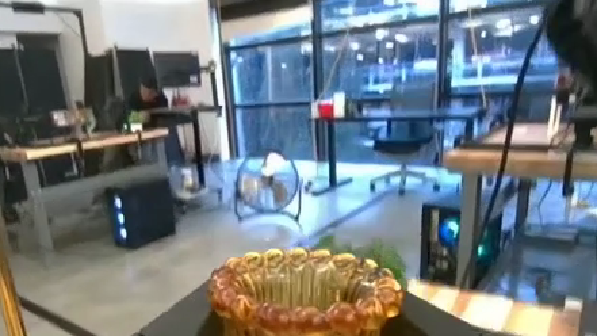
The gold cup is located 3 cm from the end effector's fingertips.
